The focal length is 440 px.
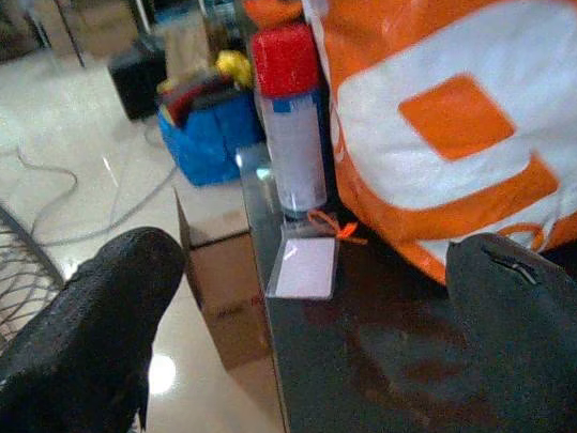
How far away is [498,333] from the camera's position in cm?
8.0

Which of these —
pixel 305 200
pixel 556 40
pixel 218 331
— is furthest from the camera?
pixel 218 331

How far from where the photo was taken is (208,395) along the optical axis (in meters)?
0.892

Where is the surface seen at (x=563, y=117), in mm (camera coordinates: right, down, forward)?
(181, -66, 292)

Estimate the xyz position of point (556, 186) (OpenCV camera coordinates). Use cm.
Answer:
(19.4, -2.2, 32.2)

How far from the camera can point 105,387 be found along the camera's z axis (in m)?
0.067

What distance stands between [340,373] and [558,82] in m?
0.250

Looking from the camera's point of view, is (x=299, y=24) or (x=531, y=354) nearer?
(x=531, y=354)

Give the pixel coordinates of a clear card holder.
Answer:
[304,267]

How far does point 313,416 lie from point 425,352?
0.099m

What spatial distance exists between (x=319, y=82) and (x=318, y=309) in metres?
0.207

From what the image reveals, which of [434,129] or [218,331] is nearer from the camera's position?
[434,129]

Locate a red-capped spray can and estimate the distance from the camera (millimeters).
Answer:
[291, 125], 424 millimeters

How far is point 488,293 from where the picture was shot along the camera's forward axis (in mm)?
84

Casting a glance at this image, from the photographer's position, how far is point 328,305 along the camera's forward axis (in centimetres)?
38.6

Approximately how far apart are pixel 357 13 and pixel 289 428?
29.0 cm

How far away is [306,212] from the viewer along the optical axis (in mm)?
490

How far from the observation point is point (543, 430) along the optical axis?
0.067 meters

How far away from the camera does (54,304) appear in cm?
7.0
